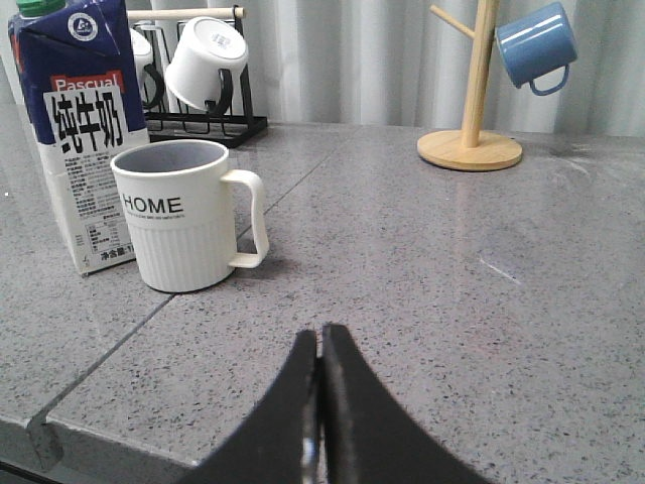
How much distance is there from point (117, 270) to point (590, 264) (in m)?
0.377

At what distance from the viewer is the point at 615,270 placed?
38.2cm

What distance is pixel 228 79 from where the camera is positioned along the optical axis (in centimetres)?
61.8

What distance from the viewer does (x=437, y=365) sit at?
29.6 cm

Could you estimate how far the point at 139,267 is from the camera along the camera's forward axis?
385 mm

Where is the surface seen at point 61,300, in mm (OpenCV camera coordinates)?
(-192, 53, 372)

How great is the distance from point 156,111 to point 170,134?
0.338 feet

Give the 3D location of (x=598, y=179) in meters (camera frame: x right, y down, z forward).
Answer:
(0.305, -0.055, 0.548)

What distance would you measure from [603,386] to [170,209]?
28.5 centimetres

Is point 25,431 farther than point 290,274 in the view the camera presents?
No

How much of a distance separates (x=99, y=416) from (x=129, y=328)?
3.03 inches

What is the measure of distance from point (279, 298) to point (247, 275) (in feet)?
0.144

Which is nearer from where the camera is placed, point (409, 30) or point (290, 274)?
point (290, 274)

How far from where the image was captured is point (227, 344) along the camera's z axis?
0.320 m

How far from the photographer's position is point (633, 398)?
0.267 m

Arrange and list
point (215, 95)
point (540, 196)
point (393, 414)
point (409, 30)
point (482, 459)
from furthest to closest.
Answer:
1. point (409, 30)
2. point (215, 95)
3. point (540, 196)
4. point (482, 459)
5. point (393, 414)

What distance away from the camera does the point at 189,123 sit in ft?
2.692

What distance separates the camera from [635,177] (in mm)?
550

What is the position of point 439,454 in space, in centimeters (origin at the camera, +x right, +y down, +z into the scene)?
(1.6, 3.0, 6.7)

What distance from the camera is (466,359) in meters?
0.299

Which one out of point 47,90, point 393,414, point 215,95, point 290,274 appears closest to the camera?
point 393,414

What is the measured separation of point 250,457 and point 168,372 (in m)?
0.253

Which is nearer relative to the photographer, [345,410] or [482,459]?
[345,410]
